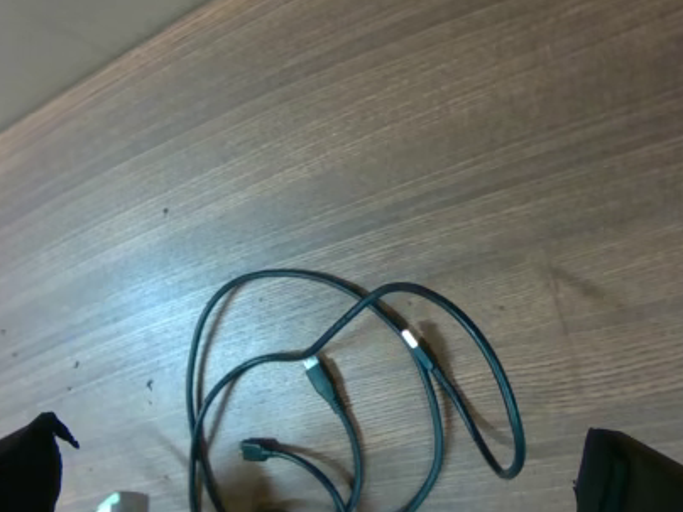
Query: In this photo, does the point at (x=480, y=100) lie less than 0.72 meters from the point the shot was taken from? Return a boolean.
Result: True
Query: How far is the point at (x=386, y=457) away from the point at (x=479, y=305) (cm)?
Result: 12.5
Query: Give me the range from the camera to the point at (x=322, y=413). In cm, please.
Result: 40.3
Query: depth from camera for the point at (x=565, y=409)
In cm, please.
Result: 34.3
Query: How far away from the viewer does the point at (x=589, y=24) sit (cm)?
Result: 34.8
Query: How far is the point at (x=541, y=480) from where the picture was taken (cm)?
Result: 34.6
